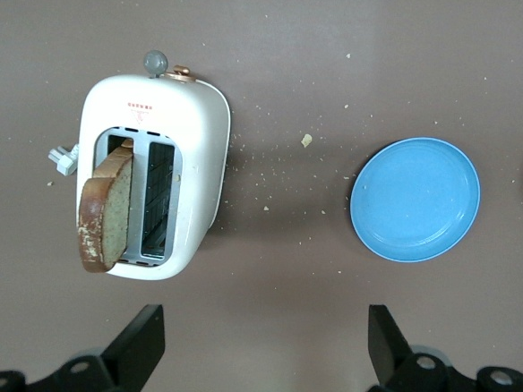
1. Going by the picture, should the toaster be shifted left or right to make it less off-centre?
Right
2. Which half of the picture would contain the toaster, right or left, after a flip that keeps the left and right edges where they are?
Left
